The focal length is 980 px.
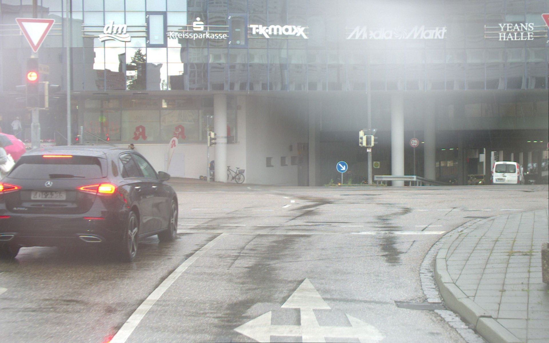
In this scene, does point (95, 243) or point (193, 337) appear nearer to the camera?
point (193, 337)

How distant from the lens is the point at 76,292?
387 inches

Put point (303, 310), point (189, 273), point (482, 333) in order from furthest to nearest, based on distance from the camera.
1. point (189, 273)
2. point (303, 310)
3. point (482, 333)

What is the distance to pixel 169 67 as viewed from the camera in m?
57.1

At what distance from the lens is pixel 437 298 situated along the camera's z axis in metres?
10.1

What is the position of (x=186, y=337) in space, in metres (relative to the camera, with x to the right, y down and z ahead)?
(-0.69, 1.34, 7.79)

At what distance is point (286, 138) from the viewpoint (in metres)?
68.1

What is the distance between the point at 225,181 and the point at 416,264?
4646 cm

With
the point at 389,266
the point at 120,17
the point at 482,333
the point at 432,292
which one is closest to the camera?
the point at 482,333

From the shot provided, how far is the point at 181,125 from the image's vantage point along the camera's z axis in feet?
205

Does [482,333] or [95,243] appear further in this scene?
[95,243]

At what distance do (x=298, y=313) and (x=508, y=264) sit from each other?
12.5 ft

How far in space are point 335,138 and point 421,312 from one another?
6826cm

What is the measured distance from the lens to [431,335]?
8.06 meters

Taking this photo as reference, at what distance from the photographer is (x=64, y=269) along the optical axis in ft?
37.7

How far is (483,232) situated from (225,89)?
42.3 meters

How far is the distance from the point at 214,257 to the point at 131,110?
5031 centimetres

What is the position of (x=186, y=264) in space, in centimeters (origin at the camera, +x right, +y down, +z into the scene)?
(-108, 120, 1230)

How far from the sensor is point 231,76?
57701 millimetres

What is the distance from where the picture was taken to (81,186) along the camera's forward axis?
39.0ft

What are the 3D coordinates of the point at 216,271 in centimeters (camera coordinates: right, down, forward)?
(-67, 121, 1160)

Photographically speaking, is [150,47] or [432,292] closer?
[432,292]

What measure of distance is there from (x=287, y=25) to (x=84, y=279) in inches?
1905
